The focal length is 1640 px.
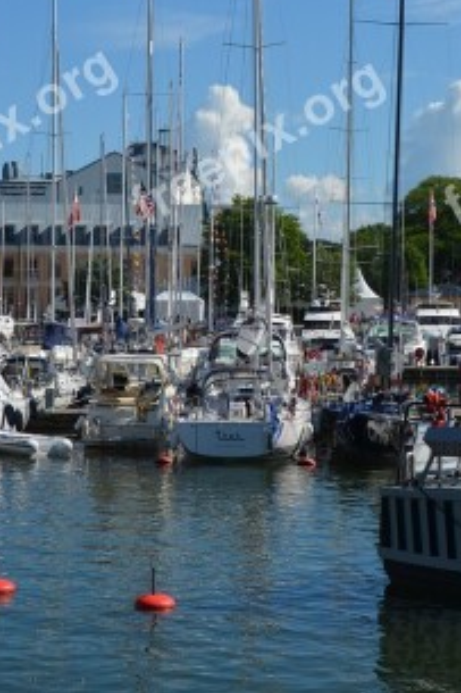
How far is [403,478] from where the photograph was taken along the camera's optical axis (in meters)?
29.7

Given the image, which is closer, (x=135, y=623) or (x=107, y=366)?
(x=135, y=623)

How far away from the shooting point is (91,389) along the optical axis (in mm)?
58047

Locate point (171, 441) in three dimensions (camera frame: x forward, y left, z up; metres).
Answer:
(51.35, 1.82, -2.94)

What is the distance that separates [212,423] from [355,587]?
758 inches

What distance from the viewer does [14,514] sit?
128 ft

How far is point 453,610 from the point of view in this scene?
91.3 feet

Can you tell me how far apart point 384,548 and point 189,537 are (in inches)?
306

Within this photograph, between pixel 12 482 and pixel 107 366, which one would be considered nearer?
pixel 12 482

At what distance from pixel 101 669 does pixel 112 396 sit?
30546mm

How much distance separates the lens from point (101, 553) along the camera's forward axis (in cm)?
3388

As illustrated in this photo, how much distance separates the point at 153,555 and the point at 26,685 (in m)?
10.5

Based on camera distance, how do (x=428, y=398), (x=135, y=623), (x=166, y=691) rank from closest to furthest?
(x=166, y=691) → (x=135, y=623) → (x=428, y=398)

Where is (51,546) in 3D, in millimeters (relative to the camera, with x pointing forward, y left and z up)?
(34495, 3690, -4106)

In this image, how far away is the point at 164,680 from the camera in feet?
76.6

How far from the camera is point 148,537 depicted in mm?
35996

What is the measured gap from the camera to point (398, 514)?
29158 mm

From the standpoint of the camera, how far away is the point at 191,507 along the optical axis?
41.1 m

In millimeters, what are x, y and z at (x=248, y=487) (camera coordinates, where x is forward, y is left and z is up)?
(45085, -505, -3822)

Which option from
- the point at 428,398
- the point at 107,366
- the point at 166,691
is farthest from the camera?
the point at 107,366

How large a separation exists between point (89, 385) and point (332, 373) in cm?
978

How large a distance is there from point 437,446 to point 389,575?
96.4 inches

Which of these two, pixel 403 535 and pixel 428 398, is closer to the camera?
pixel 403 535
